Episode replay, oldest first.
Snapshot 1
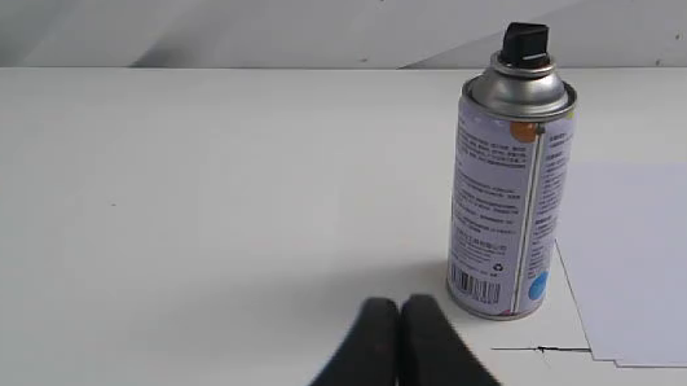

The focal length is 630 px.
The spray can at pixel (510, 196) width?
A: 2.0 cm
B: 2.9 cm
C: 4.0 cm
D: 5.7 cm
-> D
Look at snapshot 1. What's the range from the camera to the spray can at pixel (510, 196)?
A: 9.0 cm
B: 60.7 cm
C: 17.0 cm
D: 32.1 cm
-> D
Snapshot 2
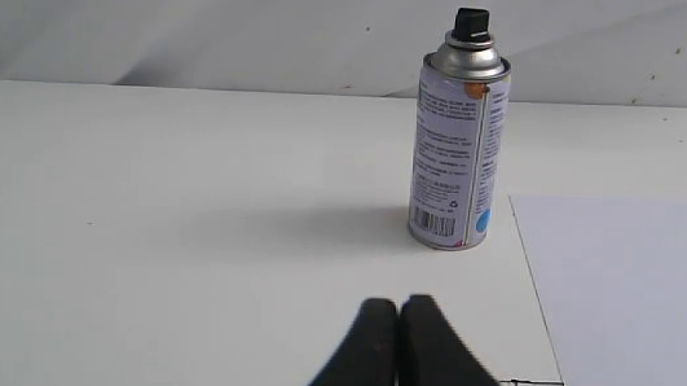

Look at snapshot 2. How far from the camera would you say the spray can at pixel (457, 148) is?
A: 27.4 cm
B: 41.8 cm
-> B
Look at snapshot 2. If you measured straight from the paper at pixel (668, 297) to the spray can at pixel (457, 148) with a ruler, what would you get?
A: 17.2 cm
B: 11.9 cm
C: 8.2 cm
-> A
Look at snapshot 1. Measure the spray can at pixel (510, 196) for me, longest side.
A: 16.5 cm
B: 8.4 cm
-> A
